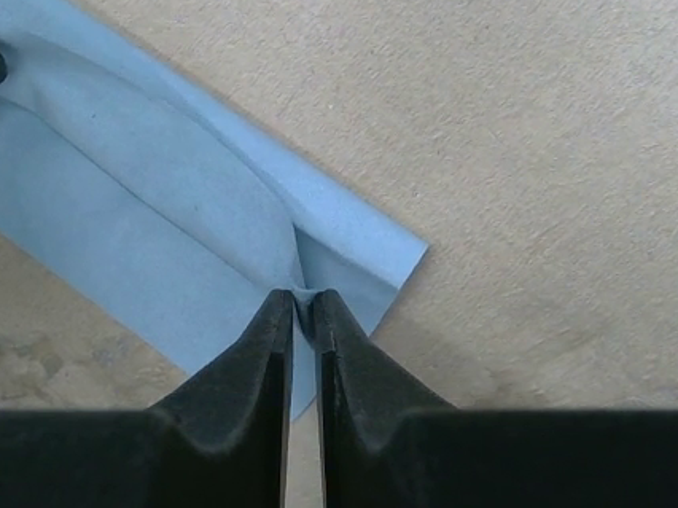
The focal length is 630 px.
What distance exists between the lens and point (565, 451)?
0.03 meters

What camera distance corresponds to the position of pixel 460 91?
15.3cm

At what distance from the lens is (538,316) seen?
0.522 ft

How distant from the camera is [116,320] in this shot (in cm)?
17.8

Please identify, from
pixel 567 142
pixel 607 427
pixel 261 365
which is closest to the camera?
pixel 607 427

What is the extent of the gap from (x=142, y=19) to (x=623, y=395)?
15.7 centimetres

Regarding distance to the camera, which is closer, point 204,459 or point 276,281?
point 204,459

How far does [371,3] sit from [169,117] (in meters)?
0.06

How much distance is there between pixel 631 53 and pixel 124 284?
0.468 feet

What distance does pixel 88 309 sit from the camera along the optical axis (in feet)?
0.59

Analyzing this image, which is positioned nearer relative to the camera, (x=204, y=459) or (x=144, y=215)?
(x=204, y=459)

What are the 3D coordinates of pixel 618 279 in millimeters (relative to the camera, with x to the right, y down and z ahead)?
(68, 6, 155)

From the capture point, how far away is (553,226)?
155mm

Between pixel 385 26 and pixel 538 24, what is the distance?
0.118 ft

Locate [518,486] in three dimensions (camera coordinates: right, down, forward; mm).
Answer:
(9, 12, 33)

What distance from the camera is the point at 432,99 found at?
154 mm

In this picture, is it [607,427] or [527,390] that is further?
[527,390]

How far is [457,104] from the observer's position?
15.3 cm

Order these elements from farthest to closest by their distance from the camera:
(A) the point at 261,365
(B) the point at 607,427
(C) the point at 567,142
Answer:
1. (C) the point at 567,142
2. (A) the point at 261,365
3. (B) the point at 607,427

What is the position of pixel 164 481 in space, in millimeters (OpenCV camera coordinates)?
(-11, 14, 39)

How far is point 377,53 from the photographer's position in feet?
0.51

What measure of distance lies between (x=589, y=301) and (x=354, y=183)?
65mm

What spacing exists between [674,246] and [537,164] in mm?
37
